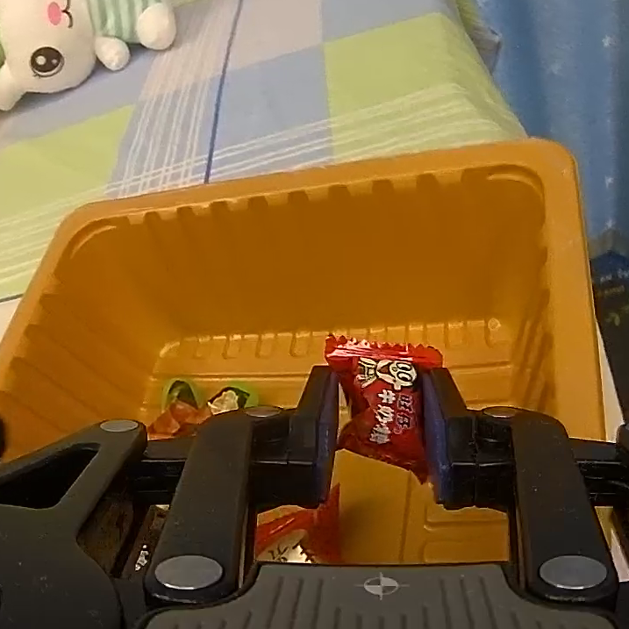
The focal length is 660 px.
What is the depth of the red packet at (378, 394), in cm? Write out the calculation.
Real size ≈ 2.4 cm
Edges: (370, 457), (385, 344)
Size in the image = √((385 − 370)² + (457 − 344)²) = 114 px
Distance from the camera = focal length × real size ÷ size in the image = 660 × 2.4 ÷ 114 = 13.9 cm
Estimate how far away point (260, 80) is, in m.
0.44
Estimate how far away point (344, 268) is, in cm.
25.4
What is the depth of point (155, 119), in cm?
43.9
